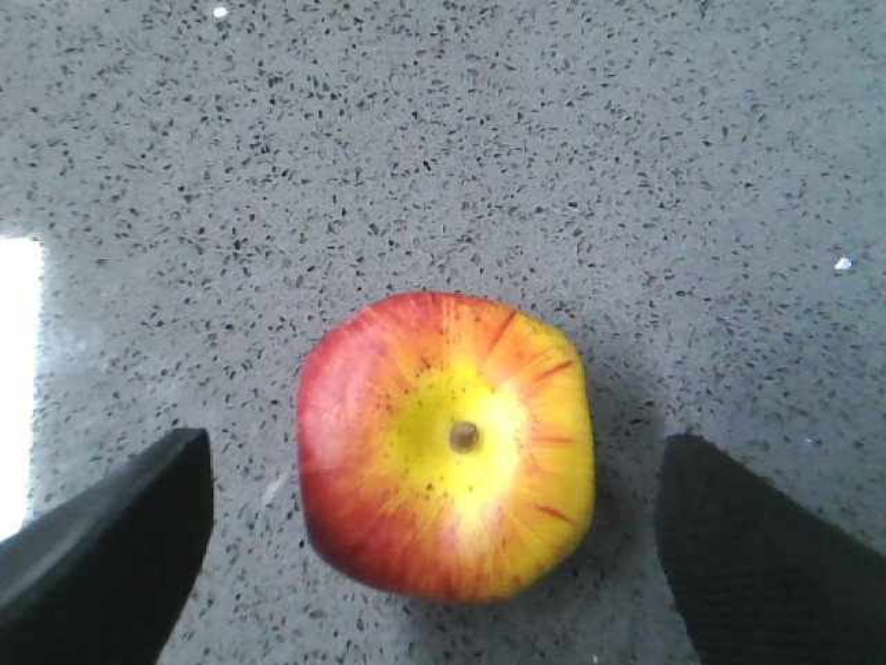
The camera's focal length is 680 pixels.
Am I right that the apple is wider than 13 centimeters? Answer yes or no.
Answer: No
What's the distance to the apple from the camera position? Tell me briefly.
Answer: Roughly 13.8 centimeters.
